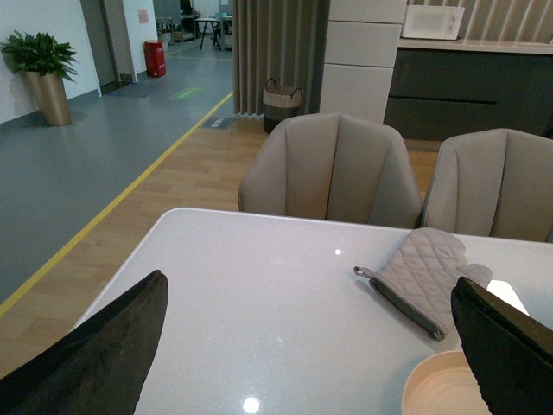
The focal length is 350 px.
[request] Kindly provide the distance between point (x=185, y=257) and the mitt located at (x=419, y=276).
[reply] ~42.6 cm
[request] Give me the range from the camera to the mitt located at (x=419, y=276).
[reply] ~58.0 cm
[request] Nearer to camera: point (x=275, y=350), or point (x=192, y=284)?
[reply] point (x=275, y=350)
[request] What's the depth to point (x=267, y=213)?
[reply] ~93.2 cm
[request] How far is point (x=242, y=263) from where the picture was taken?
[reply] ~65.3 cm
[request] which of point (x=494, y=230) and point (x=185, y=257) does the camera see from farther away
[reply] point (x=494, y=230)
[request] Estimate how far point (x=267, y=213) lies from point (x=182, y=384) in the physical scene.
[reply] ~54.8 cm
[request] What is the distance between the camera and point (x=182, y=384)?
[reply] ~43.7 cm
